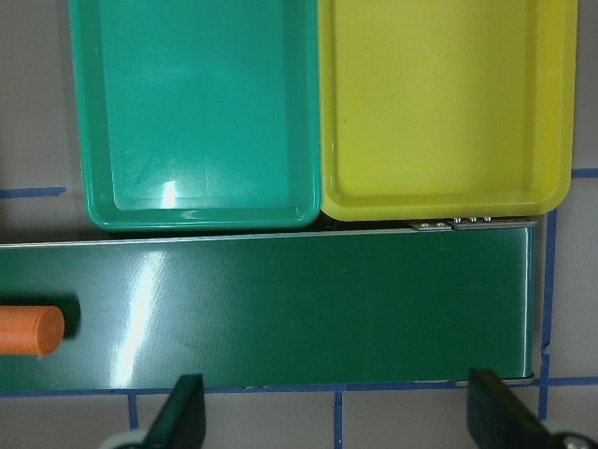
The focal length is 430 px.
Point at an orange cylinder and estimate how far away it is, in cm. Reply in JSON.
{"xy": [32, 329], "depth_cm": 40.5}
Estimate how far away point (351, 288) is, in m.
0.424
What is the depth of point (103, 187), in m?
0.473
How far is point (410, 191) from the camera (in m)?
0.476
